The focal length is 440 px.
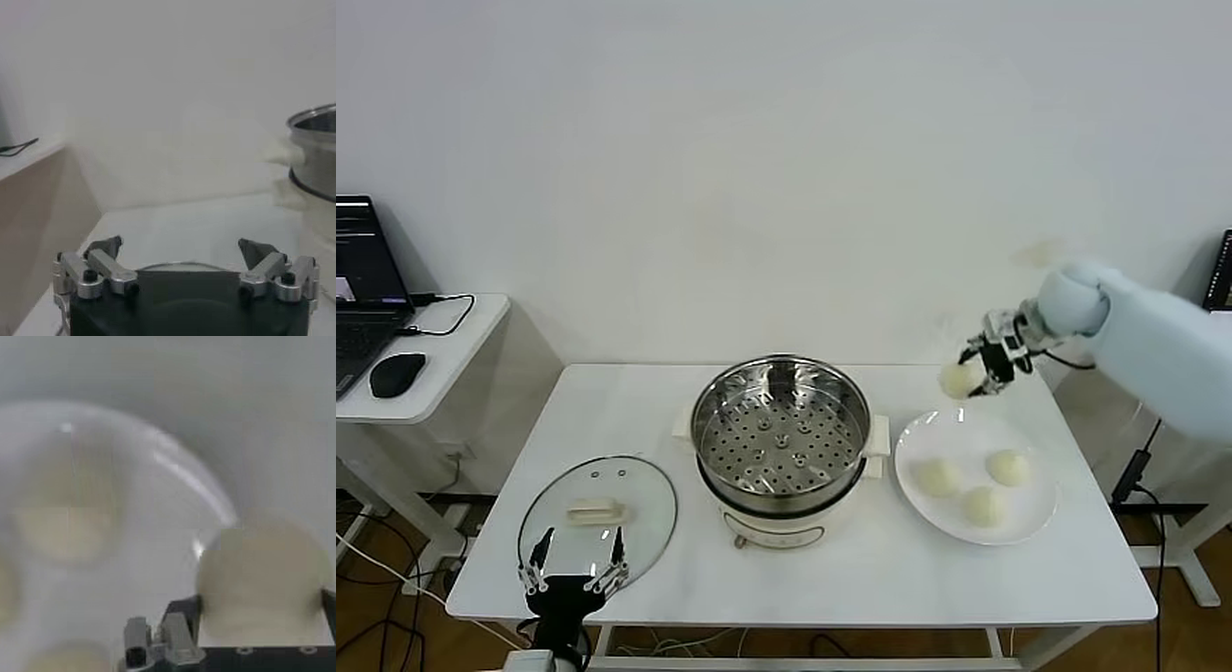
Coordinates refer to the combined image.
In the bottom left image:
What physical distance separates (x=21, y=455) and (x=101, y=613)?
0.471 feet

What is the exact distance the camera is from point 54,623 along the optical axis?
381mm

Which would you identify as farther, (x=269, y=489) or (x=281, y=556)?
(x=269, y=489)

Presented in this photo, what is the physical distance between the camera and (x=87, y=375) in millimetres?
394

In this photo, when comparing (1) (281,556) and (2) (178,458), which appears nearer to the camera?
(1) (281,556)

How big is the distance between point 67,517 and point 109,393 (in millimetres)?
113

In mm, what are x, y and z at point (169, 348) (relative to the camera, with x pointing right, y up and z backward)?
(2, 142, -410)

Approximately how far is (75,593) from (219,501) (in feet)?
0.468

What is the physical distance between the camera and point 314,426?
44.4cm

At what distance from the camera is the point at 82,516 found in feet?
1.266

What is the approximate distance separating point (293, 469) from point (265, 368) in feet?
0.343

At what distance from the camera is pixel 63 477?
14.96 inches

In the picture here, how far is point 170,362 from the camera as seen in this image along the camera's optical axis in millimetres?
411

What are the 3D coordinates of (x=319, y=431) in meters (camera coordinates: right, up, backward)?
(0.159, 0.076, -0.446)

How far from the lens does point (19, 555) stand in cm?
37.5

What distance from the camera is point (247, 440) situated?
42.6 centimetres

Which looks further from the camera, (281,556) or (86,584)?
(86,584)

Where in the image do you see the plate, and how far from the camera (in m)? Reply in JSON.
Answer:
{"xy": [189, 493], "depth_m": 0.390}

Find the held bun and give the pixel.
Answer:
[261, 568]
